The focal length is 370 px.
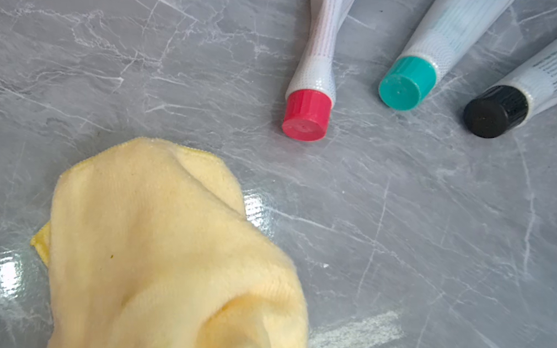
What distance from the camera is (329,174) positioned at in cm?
26.5

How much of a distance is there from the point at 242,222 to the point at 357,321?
0.345 ft

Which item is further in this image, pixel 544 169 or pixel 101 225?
pixel 544 169

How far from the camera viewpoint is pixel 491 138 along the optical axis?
299 mm

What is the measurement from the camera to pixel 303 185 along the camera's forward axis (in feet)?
0.844

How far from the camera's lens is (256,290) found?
18.0cm

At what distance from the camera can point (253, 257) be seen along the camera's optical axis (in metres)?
0.181

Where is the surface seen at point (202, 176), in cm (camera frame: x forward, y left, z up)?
(20.3, 4.3, -0.2)

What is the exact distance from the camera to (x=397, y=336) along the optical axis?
24.8 centimetres

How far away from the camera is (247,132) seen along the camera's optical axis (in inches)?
10.09

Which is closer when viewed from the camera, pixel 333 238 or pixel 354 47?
pixel 333 238

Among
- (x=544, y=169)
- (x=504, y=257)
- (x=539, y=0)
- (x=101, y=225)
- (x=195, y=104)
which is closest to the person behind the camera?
(x=101, y=225)

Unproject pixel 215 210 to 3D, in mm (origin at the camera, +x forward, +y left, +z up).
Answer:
(183, 32, -17)

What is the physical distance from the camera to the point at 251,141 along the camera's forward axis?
255 millimetres

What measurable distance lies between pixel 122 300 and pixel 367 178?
0.579 feet

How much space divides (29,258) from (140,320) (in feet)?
0.313

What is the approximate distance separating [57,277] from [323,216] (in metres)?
0.168
